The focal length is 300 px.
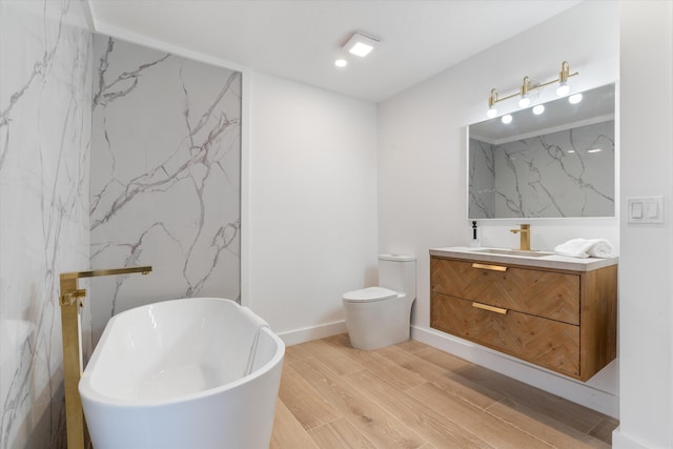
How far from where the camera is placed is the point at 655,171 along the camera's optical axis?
4.36ft

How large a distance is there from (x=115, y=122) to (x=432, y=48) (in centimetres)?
238

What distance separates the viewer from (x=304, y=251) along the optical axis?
293cm

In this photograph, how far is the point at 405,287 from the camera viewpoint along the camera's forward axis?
112 inches

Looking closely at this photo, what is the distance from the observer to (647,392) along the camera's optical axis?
1339 millimetres

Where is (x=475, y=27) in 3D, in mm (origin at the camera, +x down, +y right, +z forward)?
(-1351, 957, 2092)

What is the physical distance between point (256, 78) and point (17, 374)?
2.48 meters

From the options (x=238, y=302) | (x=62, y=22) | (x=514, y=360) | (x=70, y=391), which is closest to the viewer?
(x=70, y=391)

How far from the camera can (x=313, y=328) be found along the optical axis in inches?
116

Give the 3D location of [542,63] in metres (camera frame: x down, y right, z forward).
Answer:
(-1.08, 1.38, 2.04)

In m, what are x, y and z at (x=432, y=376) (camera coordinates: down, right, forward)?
(1.09, 0.69, 2.18)

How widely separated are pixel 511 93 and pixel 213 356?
9.23 feet

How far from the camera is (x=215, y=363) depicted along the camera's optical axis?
2039 mm

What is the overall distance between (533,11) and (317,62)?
1.54 meters

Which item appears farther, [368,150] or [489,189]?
[368,150]

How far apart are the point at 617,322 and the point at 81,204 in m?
3.18

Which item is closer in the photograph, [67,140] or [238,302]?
[67,140]

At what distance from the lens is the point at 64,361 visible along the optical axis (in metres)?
1.02

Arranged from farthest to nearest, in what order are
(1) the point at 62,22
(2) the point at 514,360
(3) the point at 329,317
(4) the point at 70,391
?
(3) the point at 329,317, (2) the point at 514,360, (1) the point at 62,22, (4) the point at 70,391

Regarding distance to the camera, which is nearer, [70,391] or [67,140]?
[70,391]

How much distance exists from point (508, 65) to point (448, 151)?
0.73 metres

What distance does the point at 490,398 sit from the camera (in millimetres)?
1915

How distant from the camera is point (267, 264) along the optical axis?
2.73 meters
